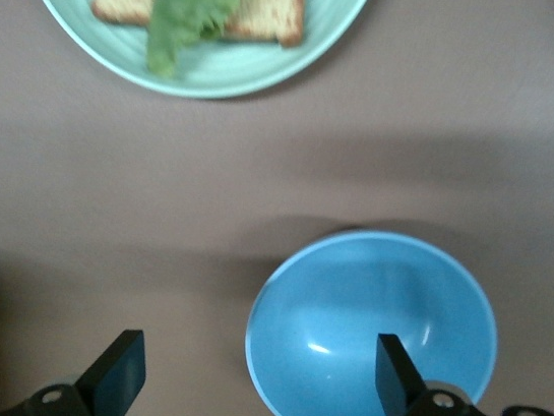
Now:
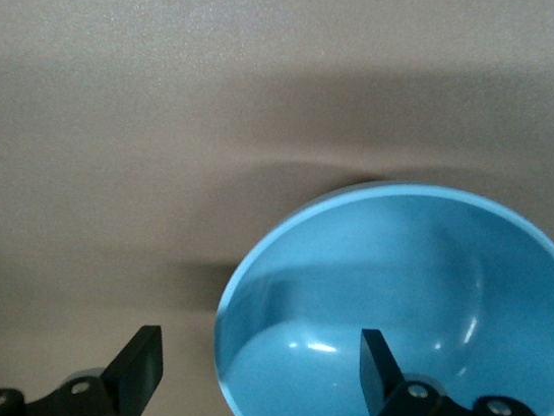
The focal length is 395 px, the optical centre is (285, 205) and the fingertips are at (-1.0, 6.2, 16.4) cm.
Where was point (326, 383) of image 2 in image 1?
[323, 376]
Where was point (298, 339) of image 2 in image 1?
[302, 339]
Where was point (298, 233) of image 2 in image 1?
[304, 263]
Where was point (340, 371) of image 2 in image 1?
[333, 367]
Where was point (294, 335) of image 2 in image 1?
[299, 336]
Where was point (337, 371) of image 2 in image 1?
[332, 367]
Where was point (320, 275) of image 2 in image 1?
[320, 296]
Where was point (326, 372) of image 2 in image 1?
[323, 367]
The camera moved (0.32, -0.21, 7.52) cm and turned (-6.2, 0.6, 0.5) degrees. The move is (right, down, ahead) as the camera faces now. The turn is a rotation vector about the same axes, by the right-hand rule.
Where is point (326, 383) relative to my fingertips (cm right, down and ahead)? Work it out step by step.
In image 1: (323, 376)
Lens distortion: small
Corrected for the turn = (323, 376) rotated by (6.2, -0.6, -0.5) degrees = (319, 327)
Parallax in y = 327 - 383 = -56 px
Pixels from centre = 327 - 205 = 122 px
Depth = (focal length * move down - pixels from centre * move ahead) / parallax = (395 * (-0.21) - 122 * 7.52) / (-56) = (-82.95 - 917.44) / (-56) = -1000.39 / (-56) = 17.9 cm
Right of the camera = (x - centre x) * depth / focal length = (326 - 285) * 17.9 / 395 = 1.9 cm
Down from the camera = (y - centre y) * depth / focal length = (383 - 205) * 17.9 / 395 = 8.1 cm
From the fingertips = (right, down, depth) - fingertips = (1.9, 8.1, 17.9) - (-1.0, 6.2, 16.4) = (2.9, 1.9, 1.5) cm
Between the fingers? no
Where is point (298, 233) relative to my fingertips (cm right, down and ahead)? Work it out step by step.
In image 1: (304, 263)
Lens distortion: small, but the shift is too small to rely on once the turn is undone
Depth by eye ~ 17.7 cm
Right of the camera = (x - centre x) * depth / focal length = (298 - 285) * 17.7 / 395 = 0.6 cm
Down from the camera = (y - centre y) * depth / focal length = (233 - 205) * 17.7 / 395 = 1.3 cm
From the fingertips = (right, down, depth) - fingertips = (0.6, 1.3, 17.7) - (-1.0, 6.2, 16.4) = (1.6, -4.9, 1.3) cm
Between the fingers? no
